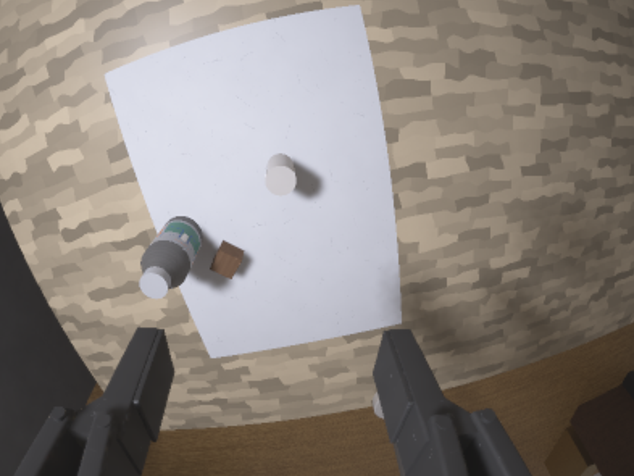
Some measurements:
Q1. Could you work out how far sideways the hand has to go to line up with the cylinder (inches)?
A1. right: 0.2 inches

Q2. How much does the wrist need to advance for the fingertips to be even with the cube (inches)?
A2. 10.9 inches

Q3. I need to know whether the point at (392, 239) is less than 6 inches from the hand's fingertips.
A3. no

Q4. Is 20 inches more than the distance from the fingertips to the bottle?
A4. yes

Q5. What direction, left or right, puts the gripper in line with the cube?
A5. left

Q6. Is the gap between the fingertips and the point at (242, 247) smaller than 20 inches?
A6. yes

